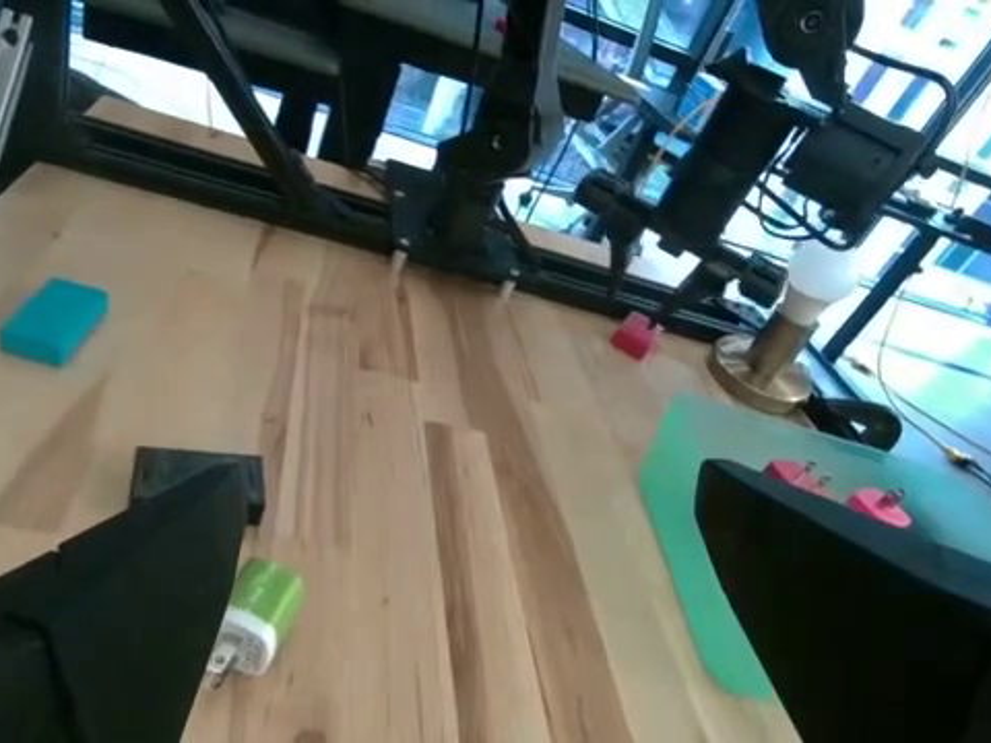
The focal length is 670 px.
Looking at the image, how far left or right of the fingertips is the blue block? Roughly is fine.
left: 220 millimeters
At what distance from the camera does the blue block appear? Roughly is fine.
367 millimeters
